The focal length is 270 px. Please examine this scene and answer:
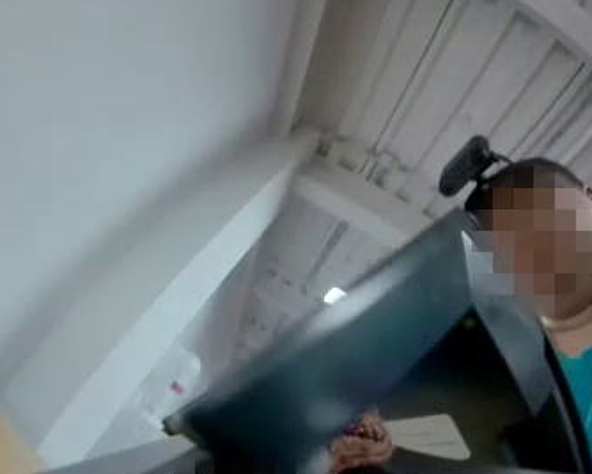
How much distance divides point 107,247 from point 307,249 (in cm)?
215.5

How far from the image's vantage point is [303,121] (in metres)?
1.96

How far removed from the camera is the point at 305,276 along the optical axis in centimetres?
313.2

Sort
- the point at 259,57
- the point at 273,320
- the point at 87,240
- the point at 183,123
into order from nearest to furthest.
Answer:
the point at 87,240
the point at 183,123
the point at 259,57
the point at 273,320

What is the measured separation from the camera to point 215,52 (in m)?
0.89

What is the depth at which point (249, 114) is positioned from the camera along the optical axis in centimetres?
135.4

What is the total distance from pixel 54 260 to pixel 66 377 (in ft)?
1.27

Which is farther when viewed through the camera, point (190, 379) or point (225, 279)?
point (225, 279)

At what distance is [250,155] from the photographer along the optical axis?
60.40 inches

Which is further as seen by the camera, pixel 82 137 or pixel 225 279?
pixel 225 279

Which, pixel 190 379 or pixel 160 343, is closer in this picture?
pixel 160 343

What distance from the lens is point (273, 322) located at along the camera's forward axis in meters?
4.38

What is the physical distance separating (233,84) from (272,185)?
57.4 centimetres

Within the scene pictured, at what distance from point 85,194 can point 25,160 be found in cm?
22.3

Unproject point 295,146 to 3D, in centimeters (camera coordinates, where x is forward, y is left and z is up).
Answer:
(172.4, -0.1, 57.4)

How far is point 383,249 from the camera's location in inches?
93.58

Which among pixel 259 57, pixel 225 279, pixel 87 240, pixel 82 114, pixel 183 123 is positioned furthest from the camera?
pixel 225 279

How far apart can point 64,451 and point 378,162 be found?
234.9cm

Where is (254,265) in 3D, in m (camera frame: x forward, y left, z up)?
(2.795, 0.435, -0.293)

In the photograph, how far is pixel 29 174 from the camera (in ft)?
1.52

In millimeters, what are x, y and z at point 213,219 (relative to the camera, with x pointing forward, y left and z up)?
(1163, 361, 86)

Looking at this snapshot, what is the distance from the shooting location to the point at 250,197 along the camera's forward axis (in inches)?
51.73

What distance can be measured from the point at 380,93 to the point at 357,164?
1.727ft
